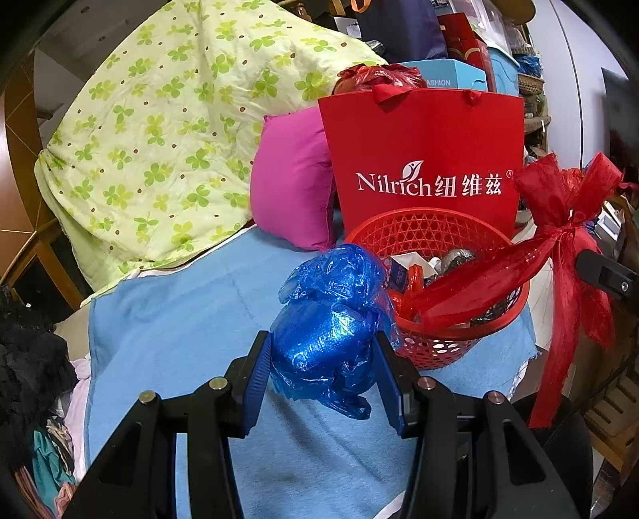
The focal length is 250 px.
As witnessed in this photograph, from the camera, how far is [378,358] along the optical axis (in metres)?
0.095

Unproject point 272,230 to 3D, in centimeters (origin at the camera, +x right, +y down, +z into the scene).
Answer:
(-11.6, -11.4, 63.4)

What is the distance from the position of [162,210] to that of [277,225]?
0.563 m

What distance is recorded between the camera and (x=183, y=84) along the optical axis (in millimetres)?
655

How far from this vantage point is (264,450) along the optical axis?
240 mm

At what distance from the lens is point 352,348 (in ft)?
0.327

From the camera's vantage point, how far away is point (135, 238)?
0.707 meters

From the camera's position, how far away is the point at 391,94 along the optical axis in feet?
0.756

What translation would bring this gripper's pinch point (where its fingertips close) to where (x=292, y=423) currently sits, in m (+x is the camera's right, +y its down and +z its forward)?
(-0.029, 0.156, 0.135)

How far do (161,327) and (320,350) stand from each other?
553mm

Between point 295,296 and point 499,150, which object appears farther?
point 499,150

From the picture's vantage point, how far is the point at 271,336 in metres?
0.109

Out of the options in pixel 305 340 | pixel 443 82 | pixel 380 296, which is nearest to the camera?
pixel 305 340

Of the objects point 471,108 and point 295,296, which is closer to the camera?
point 295,296

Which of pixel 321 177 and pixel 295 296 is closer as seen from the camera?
pixel 295 296

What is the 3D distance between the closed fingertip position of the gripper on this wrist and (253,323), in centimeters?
31.8

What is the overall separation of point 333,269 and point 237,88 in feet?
2.663

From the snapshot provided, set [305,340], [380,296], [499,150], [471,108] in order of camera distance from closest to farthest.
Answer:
1. [305,340]
2. [380,296]
3. [471,108]
4. [499,150]

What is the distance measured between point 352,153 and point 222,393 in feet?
1.202

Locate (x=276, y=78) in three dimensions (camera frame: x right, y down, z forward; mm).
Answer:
(-116, -577, 540)

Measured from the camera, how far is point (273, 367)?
4.21 inches

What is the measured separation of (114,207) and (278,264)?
76.7 cm

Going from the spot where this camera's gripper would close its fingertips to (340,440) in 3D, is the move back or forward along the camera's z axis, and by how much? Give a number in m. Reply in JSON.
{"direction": "forward", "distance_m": 0.104}

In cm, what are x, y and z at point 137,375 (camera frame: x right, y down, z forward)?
(-38.3, 22.0, 38.3)

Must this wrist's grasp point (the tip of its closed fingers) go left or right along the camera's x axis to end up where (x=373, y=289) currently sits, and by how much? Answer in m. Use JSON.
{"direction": "right", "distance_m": 0.029}

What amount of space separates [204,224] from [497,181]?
0.879 m

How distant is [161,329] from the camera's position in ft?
1.602
